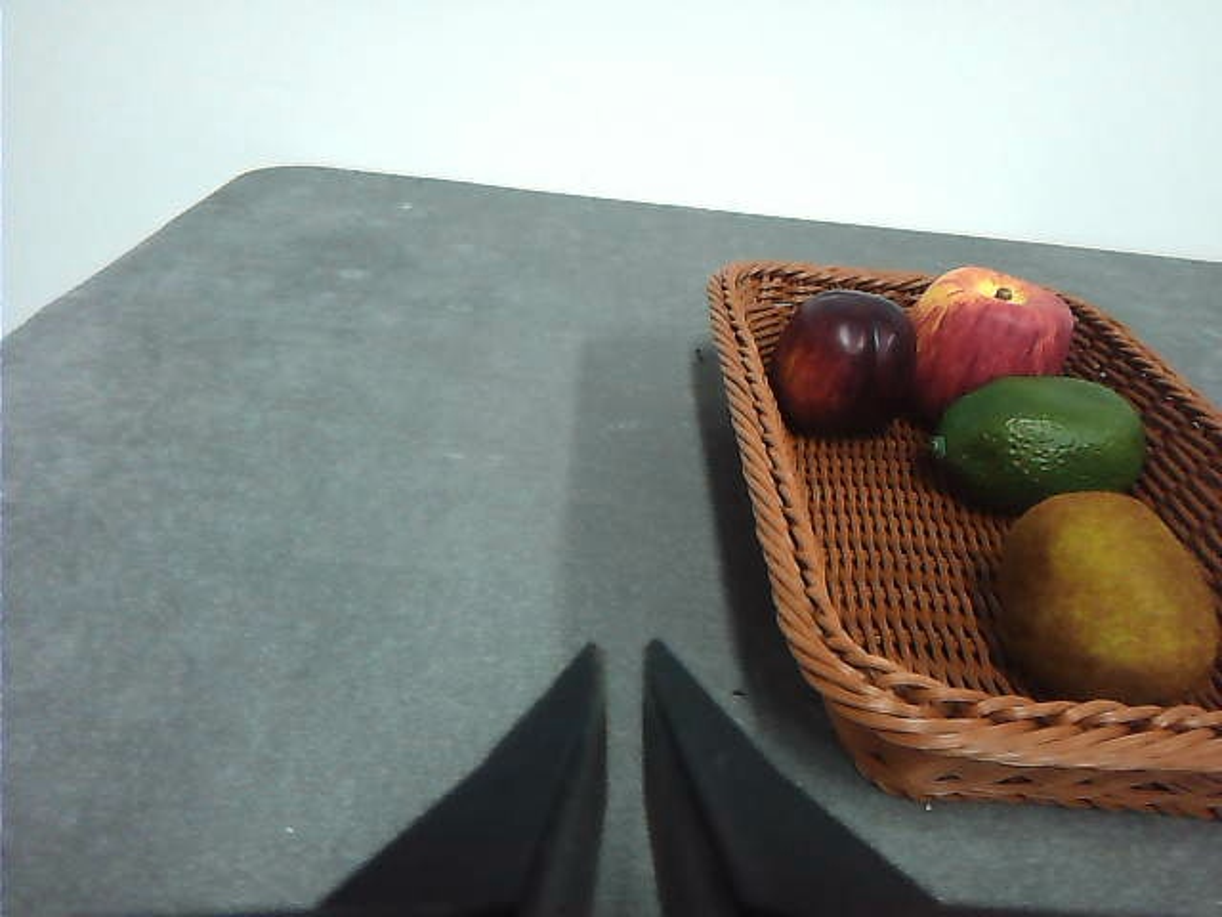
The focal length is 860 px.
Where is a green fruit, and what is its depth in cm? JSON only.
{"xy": [1041, 436], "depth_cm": 33.1}
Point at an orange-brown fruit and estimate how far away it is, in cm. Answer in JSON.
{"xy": [1108, 598], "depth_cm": 25.4}
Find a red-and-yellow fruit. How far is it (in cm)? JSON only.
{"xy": [991, 331], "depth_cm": 37.1}
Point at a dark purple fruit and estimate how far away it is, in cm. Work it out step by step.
Position in the image: (844, 356)
Edges: (843, 291), (843, 434)
Span in pixels = 434 − 291 = 143 px
Physical span ≈ 6.4 cm
Depth = focal length × physical span ÷ span in pixels = 860 × 6.4 ÷ 143 = 38.5 cm
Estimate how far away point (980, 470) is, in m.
0.342
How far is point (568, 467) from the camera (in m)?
0.373
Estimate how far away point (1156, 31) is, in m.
0.641
